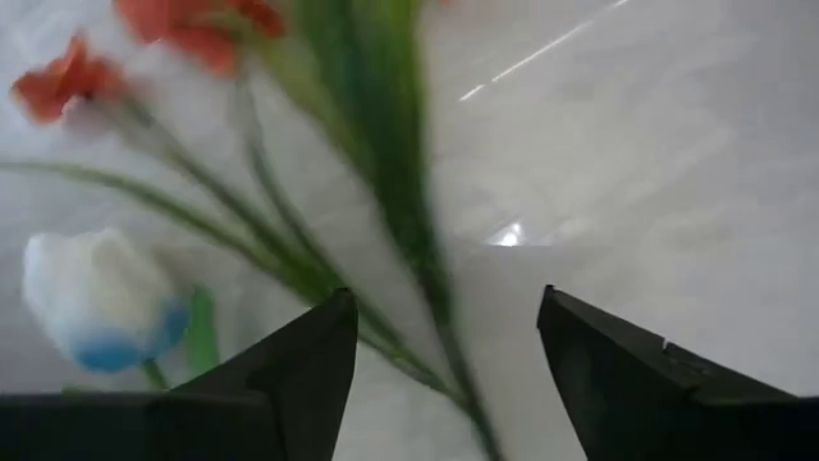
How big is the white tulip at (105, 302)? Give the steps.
Real size ≈ 4.7 cm
Edge pixels: (63, 237), (143, 360)
Size in the image = √((143 − 63)² + (360 − 237)²) = 147 px
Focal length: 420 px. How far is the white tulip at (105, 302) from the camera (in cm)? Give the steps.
Distance = focal length × real size ÷ size in the image = 420 × 4.7 ÷ 147 = 13.4 cm
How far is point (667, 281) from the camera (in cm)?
15.4
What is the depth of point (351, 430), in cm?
15.5
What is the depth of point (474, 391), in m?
0.155
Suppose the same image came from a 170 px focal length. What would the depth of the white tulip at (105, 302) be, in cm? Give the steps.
Distance = focal length × real size ÷ size in the image = 170 × 4.7 ÷ 147 = 5.4 cm
